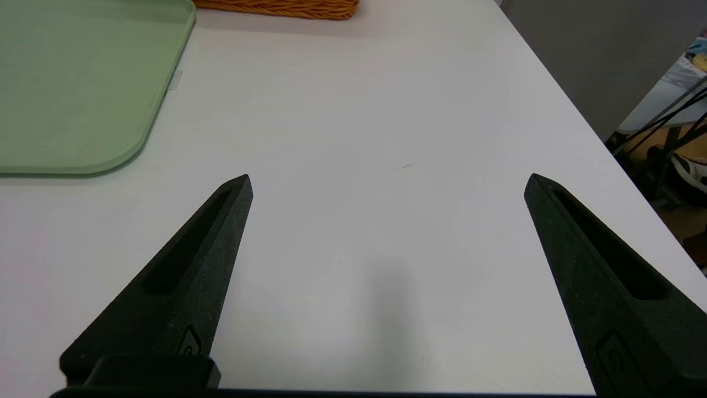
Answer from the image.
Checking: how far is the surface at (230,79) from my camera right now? 33.0 cm
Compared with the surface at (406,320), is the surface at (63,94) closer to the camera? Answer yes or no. No
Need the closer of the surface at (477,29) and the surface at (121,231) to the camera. The surface at (121,231)
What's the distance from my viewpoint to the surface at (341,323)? 19.9 cm
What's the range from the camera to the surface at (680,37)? 64.7 cm
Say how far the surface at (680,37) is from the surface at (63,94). 92.6 cm
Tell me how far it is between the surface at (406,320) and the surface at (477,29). 41.4 cm
